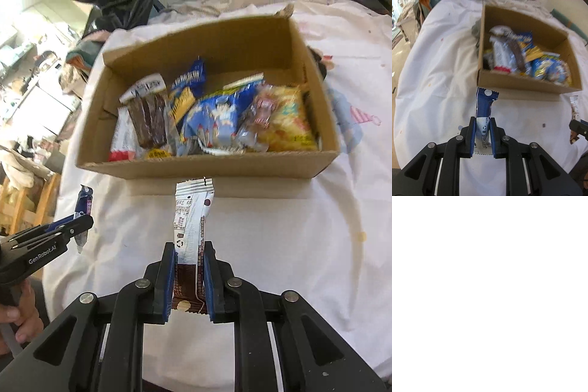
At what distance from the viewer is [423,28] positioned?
0.195 meters

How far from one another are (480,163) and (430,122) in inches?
5.08

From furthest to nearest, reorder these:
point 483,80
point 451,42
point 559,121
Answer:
point 451,42, point 559,121, point 483,80

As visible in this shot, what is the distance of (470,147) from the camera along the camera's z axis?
0.069 meters

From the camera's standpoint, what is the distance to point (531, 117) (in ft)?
0.649

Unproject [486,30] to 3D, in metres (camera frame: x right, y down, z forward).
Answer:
(-0.007, -0.197, 0.221)

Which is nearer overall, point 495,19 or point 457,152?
point 457,152

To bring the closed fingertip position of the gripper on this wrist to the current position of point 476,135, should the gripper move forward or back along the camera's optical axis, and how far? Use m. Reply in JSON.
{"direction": "back", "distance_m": 0.027}

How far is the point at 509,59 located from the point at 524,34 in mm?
140

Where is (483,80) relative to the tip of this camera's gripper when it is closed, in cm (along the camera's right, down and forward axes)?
(0.0, -6.3, 2.3)

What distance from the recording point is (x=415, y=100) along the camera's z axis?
6.80 inches

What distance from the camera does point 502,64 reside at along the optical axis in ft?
0.505

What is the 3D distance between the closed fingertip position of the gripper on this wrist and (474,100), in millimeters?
69

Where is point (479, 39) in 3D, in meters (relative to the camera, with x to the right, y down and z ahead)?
(-0.032, -0.191, 0.257)

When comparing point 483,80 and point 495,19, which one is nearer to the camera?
point 483,80

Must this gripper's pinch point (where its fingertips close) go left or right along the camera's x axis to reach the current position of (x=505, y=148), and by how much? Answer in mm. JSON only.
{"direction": "right", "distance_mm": 25}

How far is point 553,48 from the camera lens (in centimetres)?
25.3

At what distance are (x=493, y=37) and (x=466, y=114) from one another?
6.60 inches

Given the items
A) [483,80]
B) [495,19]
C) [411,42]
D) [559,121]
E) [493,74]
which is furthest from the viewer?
[411,42]

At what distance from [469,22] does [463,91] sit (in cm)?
33.9

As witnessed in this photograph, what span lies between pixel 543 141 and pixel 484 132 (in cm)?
17.1

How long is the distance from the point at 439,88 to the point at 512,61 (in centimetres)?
16.5

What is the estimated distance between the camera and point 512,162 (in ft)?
0.168

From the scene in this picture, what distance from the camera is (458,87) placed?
0.195 m

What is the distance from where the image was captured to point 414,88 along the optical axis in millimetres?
185

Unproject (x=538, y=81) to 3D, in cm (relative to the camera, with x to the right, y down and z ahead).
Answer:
(7.9, -2.7, 13.5)

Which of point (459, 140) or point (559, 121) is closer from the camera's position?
point (459, 140)
